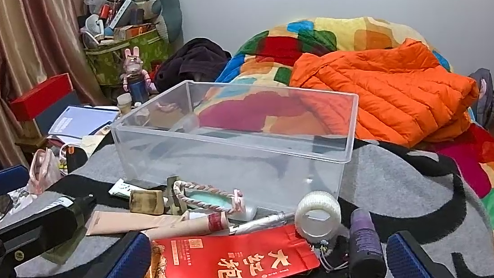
**A point one quarter of the way from the red tea packet at pixel (196, 271) toward the white tape roll at pixel (317, 218) lies on which side of the red tea packet at pixel (196, 271), right or left?
1. right 2. left**
1.

**A curtain is lowered over the photo from its top edge. Which of the white tape roll at pixel (317, 218) or the red tea packet at pixel (196, 271) gets covered first?
1. the red tea packet 2. the white tape roll**
2.

**Seen from the camera, is the motion right or left when the hand shifts sideways from where the white tape roll at pixel (317, 218) is to where the red tea packet at pixel (196, 271) is?
1. right 2. left**
2.

